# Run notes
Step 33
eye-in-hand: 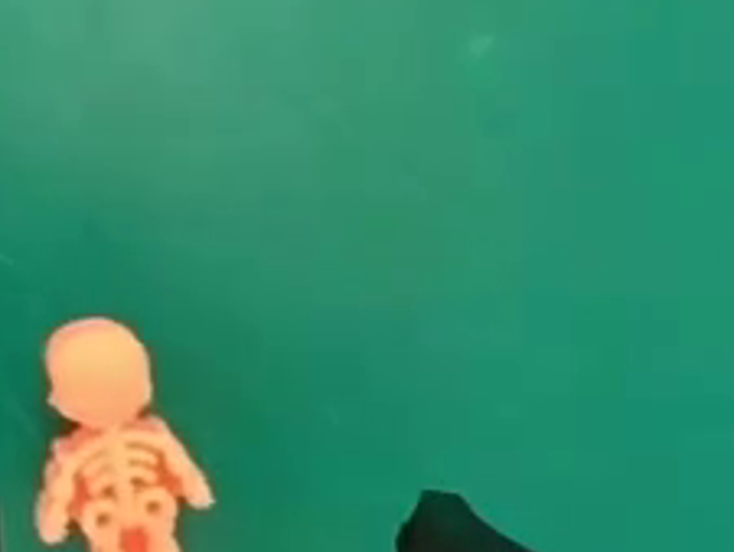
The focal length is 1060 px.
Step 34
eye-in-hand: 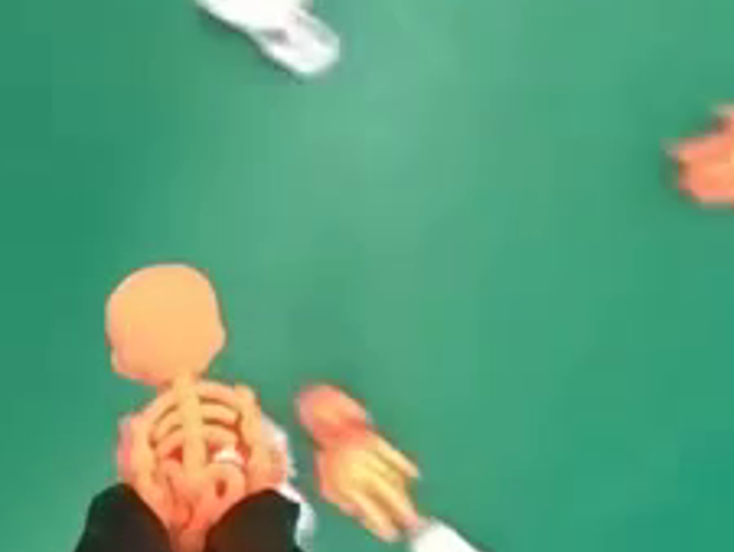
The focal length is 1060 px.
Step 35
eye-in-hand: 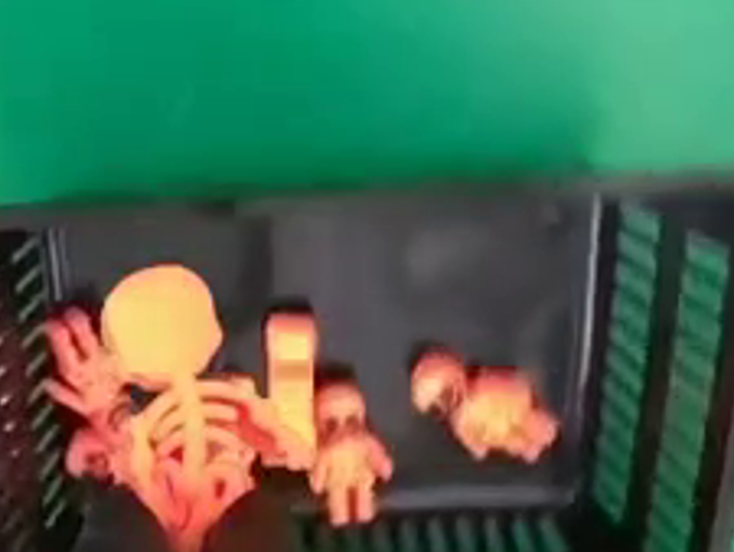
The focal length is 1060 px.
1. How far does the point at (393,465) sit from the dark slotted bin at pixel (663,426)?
6.5 cm
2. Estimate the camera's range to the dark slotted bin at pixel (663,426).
23.7 cm
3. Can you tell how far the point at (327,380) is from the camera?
25.9 cm
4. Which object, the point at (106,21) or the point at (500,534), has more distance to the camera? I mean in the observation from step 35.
the point at (500,534)
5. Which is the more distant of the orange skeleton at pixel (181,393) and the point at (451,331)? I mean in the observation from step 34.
the point at (451,331)
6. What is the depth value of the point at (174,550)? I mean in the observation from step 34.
9.1 cm
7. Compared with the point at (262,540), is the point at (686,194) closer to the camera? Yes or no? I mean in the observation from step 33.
no
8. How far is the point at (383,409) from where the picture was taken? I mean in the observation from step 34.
27.2 cm
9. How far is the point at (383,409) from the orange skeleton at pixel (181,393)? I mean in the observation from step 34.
16.6 cm
